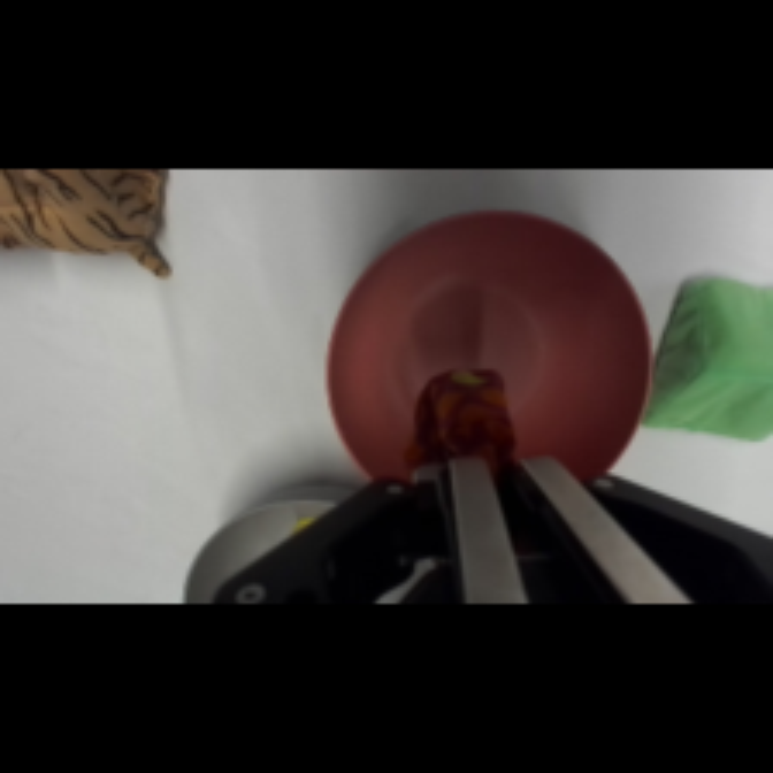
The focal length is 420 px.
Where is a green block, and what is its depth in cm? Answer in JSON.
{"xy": [716, 357], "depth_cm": 22.7}
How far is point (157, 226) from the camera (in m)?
0.271
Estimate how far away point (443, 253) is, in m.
0.238
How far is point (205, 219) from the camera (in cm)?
27.2
